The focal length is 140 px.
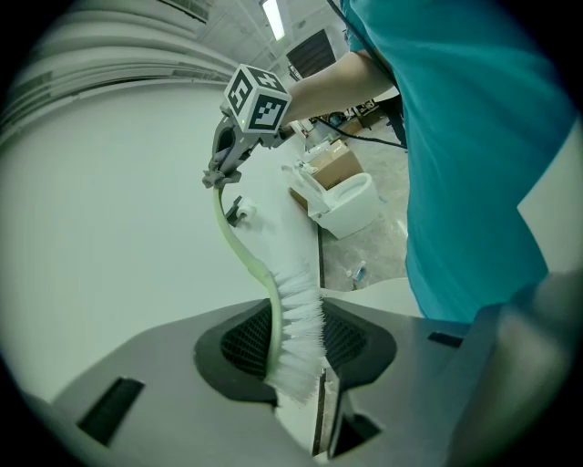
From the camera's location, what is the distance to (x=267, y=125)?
0.169m

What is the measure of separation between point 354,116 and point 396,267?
4.215 meters

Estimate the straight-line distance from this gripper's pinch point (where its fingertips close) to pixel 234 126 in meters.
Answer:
0.269

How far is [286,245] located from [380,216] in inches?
41.04

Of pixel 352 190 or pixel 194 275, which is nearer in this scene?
pixel 194 275

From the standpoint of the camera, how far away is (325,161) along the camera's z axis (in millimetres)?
1399

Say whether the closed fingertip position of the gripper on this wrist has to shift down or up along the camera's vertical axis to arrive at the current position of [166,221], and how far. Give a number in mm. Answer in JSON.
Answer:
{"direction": "up", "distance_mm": 106}

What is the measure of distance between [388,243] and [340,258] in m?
0.511

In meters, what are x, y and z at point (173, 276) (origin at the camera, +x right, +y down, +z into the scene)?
(-0.506, 0.191, 0.467)

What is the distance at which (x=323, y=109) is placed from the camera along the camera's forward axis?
0.652 ft

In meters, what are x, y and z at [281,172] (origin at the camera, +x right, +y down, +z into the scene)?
(-0.132, -0.774, 1.710)

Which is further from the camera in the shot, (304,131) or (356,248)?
(304,131)

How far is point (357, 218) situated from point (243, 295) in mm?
1221

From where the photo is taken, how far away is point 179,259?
0.517m

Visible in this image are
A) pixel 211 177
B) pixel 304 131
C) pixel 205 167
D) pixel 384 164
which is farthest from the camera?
pixel 304 131

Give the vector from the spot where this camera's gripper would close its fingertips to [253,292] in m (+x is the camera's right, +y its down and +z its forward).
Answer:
(-0.229, 0.293, 0.632)

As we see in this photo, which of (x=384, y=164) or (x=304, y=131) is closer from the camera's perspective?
(x=384, y=164)

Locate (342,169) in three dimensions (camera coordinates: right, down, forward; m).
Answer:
(0.526, -0.664, 1.332)

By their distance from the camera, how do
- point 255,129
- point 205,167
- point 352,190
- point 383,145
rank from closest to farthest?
point 255,129
point 205,167
point 352,190
point 383,145

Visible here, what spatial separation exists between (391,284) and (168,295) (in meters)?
1.002

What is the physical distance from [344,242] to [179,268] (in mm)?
1475

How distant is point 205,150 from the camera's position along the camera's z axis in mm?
878

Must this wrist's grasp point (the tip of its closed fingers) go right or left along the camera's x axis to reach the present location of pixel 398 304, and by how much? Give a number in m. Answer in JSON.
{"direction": "right", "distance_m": 0.478}

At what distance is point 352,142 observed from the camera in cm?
272.5

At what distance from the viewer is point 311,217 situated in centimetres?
132.4

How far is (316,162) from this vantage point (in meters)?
1.552

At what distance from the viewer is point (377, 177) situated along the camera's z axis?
164.4 centimetres
